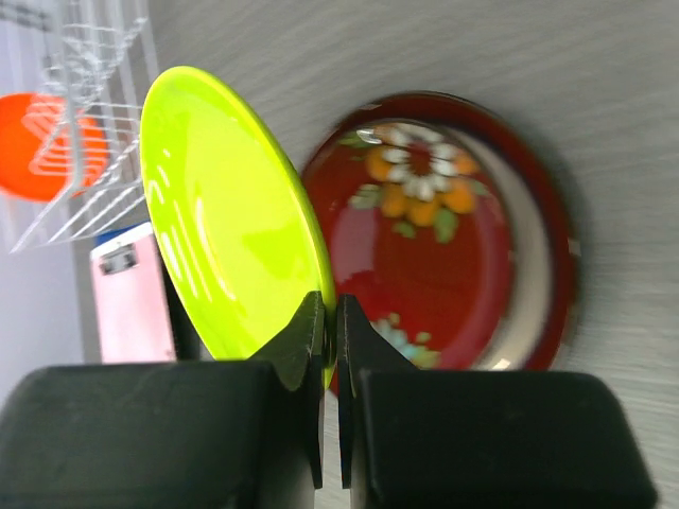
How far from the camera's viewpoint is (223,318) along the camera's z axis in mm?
218

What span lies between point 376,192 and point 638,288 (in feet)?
0.459

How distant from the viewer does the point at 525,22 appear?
0.670ft

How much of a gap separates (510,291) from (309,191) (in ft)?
0.472

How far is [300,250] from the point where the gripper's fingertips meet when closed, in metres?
0.025

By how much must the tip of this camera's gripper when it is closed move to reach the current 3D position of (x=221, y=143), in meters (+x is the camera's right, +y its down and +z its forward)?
(-0.046, -0.063, 0.019)

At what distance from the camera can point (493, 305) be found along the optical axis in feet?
0.662

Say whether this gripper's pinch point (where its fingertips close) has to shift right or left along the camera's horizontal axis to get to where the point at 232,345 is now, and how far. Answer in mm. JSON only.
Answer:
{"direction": "left", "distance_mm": 53}

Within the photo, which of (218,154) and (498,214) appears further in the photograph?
(498,214)

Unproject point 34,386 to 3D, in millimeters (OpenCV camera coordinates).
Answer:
(-25, 11, 33)

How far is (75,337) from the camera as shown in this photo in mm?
743

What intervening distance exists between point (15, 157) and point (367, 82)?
20.39 inches

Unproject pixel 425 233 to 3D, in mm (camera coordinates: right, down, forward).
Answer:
(47, -11, 230)

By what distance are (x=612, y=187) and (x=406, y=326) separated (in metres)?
0.124

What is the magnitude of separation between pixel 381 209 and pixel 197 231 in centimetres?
10.5

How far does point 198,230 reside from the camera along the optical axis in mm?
215

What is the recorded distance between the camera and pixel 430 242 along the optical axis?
0.228 m

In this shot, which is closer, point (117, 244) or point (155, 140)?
point (155, 140)

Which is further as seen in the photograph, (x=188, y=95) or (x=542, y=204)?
(x=542, y=204)

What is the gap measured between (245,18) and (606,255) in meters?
0.331

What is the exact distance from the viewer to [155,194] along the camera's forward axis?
0.707 feet

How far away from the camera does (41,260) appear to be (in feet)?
2.346

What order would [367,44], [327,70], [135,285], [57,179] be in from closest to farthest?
[367,44] < [327,70] < [135,285] < [57,179]

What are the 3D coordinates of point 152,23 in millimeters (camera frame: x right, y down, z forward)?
(-215, -263, 469)

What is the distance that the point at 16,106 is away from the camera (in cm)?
54.3

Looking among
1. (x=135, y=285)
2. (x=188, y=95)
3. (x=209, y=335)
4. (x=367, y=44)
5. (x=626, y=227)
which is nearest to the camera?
(x=188, y=95)

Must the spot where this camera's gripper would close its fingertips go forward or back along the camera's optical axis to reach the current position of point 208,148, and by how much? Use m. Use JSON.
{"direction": "forward", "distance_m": 0.028}
